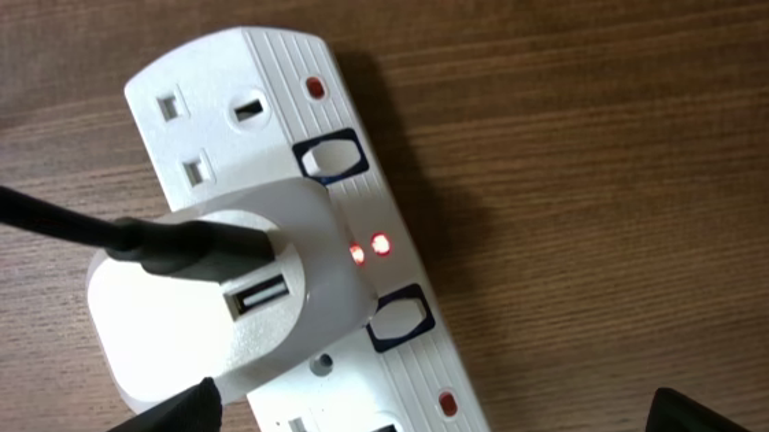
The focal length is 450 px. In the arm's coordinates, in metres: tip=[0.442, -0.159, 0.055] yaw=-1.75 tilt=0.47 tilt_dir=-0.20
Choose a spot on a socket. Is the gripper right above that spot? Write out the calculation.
Socket: pixel (413, 358)
Spot straight below the gripper: (433, 361)
Offset right in the picture ≈ -0.006 m
Offset up in the picture ≈ 0.001 m
Picture right, in the arm's axes = (cos(yaw), sin(yaw)) = (cos(-1.75), sin(-1.75)) = (-0.178, -0.984)
Picture up, in the arm's axes = (-sin(yaw), cos(yaw)) = (0.984, -0.178)
Move = offset right × picture right + offset up × picture up = -0.006 × (-0.178, -0.984) + 0.001 × (0.984, -0.178) = (0.002, 0.006) m
Target = tip + move = (0.442, -0.159) + (0.002, 0.006) = (0.444, -0.153) m
Distance to move = √(0.002² + 0.006²) = 0.006 m
Lined up (within 0.02 m)? 0.006 < 0.02, so yes
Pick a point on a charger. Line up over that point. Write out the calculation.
Charger: pixel (207, 294)
Spot straight below the gripper: (433, 361)
Offset right in the picture ≈ -0.053 m
Offset up in the picture ≈ 0.023 m
Picture right, in the arm's axes = (cos(yaw), sin(yaw)) = (cos(-1.75), sin(-1.75)) = (-0.178, -0.984)
Picture up, in the arm's axes = (-sin(yaw), cos(yaw)) = (0.984, -0.178)
Move = offset right × picture right + offset up × picture up = -0.053 × (-0.178, -0.984) + 0.023 × (0.984, -0.178) = (0.032, 0.048) m
Target = tip + move = (0.442, -0.159) + (0.032, 0.048) = (0.474, -0.111) m
Distance to move = √(0.032² + 0.048²) = 0.058 m
Lined up before moving (within 0.02 m)? 0.058 ≥ 0.02, so no
